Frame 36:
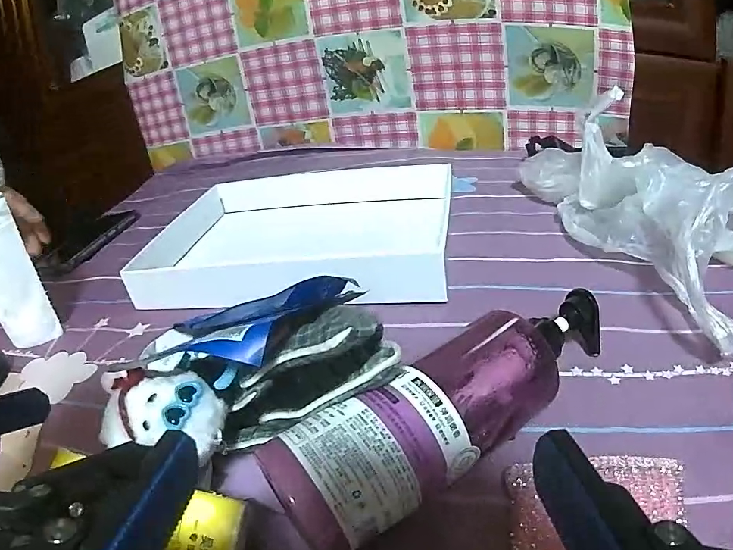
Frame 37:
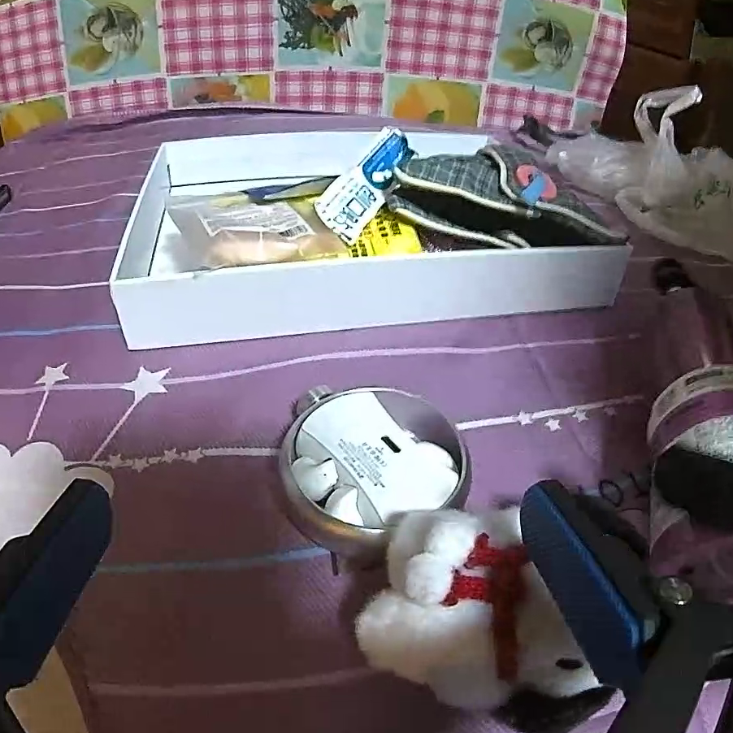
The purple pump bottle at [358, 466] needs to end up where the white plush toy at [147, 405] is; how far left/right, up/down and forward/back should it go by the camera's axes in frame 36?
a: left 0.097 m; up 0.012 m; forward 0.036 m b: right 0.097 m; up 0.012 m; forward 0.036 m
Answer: a
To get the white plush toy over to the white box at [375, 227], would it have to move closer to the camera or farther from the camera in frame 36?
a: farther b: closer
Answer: a
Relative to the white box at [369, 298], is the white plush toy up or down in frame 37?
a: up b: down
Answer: b
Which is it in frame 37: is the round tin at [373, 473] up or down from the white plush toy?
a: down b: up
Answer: b
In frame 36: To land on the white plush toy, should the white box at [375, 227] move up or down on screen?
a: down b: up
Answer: a
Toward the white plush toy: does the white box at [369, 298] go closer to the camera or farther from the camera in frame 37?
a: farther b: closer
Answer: b
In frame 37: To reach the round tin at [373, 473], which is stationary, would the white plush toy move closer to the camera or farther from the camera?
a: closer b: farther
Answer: b
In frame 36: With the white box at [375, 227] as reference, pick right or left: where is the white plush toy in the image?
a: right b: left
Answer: b
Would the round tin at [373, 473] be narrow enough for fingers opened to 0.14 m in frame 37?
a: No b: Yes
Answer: b
